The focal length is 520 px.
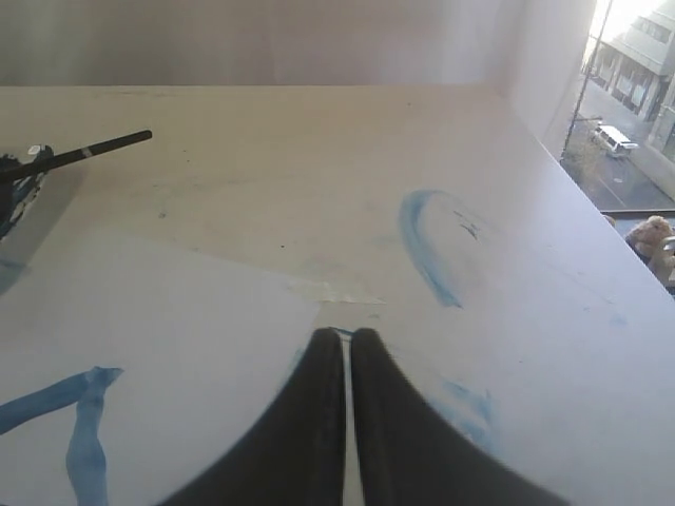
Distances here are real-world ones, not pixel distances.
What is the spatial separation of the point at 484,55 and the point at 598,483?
24.61 inches

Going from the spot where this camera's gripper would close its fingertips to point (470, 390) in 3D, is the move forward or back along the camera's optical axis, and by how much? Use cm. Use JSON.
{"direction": "forward", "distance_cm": 18.7}

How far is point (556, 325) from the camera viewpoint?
356 millimetres

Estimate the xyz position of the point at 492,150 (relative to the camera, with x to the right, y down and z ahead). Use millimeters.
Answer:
(173, -88, 580)

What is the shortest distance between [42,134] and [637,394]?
59.1cm

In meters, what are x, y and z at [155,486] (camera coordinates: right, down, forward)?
(-0.087, 0.124, 0.253)

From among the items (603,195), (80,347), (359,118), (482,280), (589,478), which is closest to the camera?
(589,478)

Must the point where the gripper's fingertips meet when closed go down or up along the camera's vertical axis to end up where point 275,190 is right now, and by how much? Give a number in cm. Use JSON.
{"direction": "up", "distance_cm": 7.0}

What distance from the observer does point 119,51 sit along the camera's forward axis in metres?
0.739

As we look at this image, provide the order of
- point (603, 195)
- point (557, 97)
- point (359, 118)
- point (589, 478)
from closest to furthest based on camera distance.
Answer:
point (589, 478)
point (359, 118)
point (557, 97)
point (603, 195)

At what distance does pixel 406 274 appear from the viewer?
1.292 ft

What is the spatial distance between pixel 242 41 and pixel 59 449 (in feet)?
1.974

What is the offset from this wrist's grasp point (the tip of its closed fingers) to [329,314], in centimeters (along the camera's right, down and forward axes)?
(-0.6, 2.5, 23.4)

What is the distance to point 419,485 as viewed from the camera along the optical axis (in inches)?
2.46

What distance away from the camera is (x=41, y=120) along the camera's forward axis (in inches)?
23.36

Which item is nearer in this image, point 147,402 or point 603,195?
point 147,402

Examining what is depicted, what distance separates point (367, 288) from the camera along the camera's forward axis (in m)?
0.378

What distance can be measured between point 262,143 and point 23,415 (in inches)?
14.10

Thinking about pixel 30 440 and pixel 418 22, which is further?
pixel 418 22

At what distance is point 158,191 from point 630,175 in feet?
6.698

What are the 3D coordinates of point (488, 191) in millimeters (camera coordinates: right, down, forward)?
(147, -37, 504)

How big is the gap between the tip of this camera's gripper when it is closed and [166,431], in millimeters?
196

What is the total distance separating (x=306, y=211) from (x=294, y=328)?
0.472 ft

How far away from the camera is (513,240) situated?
1.433 ft

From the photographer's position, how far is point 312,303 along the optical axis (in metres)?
0.363

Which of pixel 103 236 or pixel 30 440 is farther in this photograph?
pixel 103 236

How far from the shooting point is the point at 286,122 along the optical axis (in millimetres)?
621
